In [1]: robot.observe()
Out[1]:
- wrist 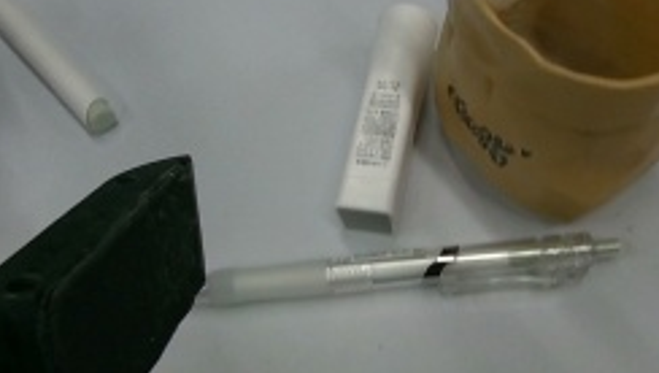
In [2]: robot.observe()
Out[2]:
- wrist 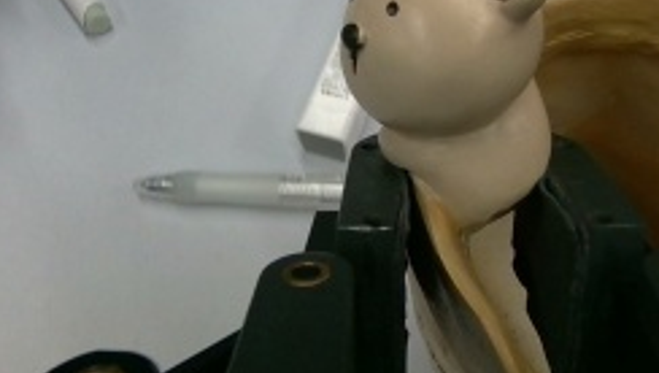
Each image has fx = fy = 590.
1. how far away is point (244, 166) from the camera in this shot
229 millimeters.
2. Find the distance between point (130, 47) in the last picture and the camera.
259 millimeters.
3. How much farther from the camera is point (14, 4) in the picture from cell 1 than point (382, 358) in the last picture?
206 millimeters.
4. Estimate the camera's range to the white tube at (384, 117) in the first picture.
203 millimeters.
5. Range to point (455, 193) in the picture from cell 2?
82 millimeters.
